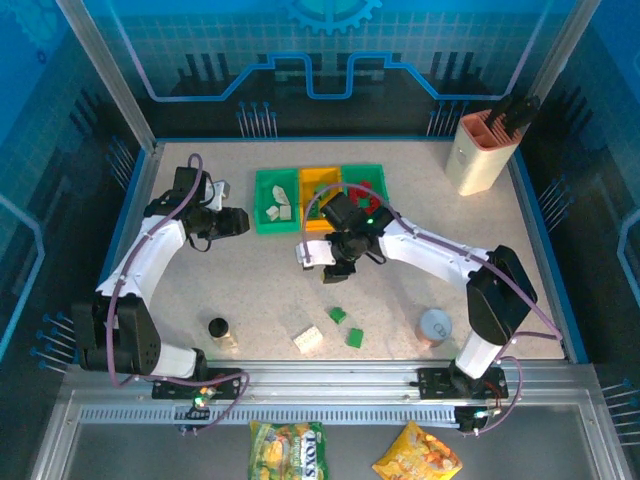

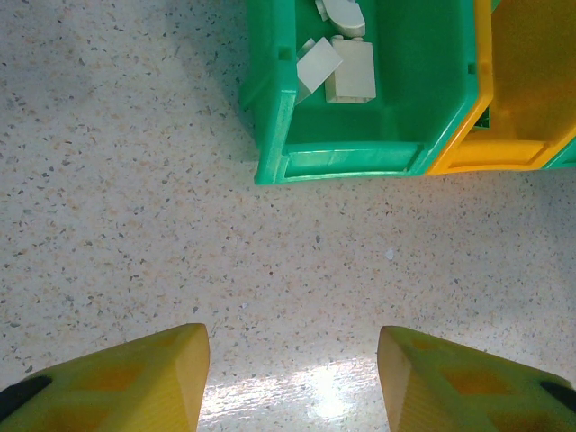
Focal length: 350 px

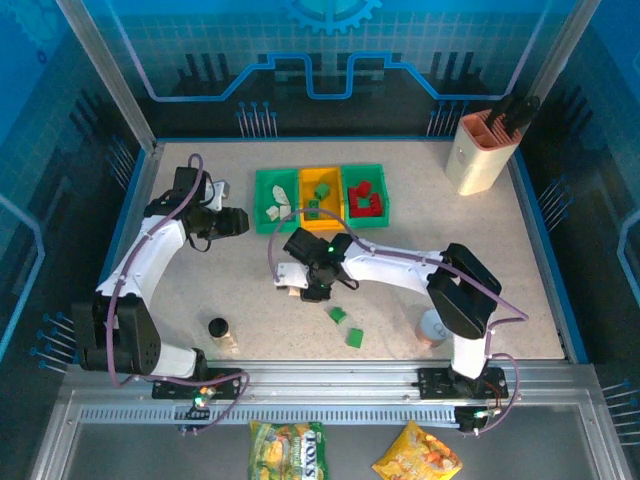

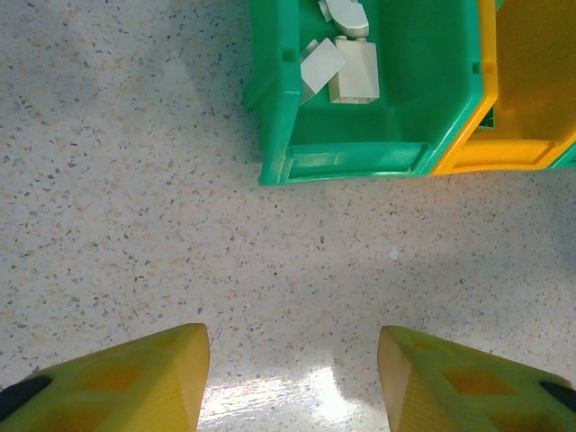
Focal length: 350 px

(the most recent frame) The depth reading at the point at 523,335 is 12.7 inches.
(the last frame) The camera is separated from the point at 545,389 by 2.4 inches.
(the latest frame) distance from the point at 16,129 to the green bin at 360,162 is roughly 7.6 inches
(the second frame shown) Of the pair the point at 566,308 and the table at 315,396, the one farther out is the point at 566,308.
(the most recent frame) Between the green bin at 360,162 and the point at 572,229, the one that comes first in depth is the green bin at 360,162.
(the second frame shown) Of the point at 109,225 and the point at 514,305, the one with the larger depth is the point at 514,305.
